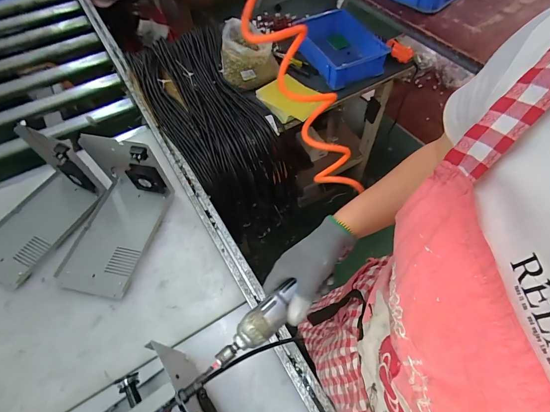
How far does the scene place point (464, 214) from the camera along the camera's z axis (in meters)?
0.204

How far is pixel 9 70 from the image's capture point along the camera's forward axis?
4.077ft

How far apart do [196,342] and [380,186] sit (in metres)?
0.450

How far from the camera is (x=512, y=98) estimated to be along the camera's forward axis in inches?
7.49

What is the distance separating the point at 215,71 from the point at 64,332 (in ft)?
2.590

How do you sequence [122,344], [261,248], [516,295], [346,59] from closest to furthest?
[516,295]
[122,344]
[346,59]
[261,248]

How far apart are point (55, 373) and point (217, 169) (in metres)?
0.585

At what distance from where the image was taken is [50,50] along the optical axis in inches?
46.43

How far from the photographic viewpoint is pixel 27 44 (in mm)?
1300

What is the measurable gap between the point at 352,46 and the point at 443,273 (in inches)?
43.46

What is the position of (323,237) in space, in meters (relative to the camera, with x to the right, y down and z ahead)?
(0.062, 0.040, 0.385)

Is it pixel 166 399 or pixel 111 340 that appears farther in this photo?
pixel 111 340

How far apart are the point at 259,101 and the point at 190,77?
0.737 feet

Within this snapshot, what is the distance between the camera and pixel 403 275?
23.8 centimetres

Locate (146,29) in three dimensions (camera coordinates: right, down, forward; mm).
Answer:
(-724, -1003, 1823)

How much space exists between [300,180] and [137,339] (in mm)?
878

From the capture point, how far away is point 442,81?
1.536 m

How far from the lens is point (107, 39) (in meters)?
1.144

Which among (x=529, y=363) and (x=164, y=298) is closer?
(x=529, y=363)

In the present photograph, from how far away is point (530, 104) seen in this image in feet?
0.591

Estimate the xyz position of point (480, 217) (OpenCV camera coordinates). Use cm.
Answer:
(13.5, 0.7, 19.3)

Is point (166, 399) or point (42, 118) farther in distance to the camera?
point (42, 118)

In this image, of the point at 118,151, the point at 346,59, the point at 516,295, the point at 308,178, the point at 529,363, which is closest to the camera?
the point at 529,363
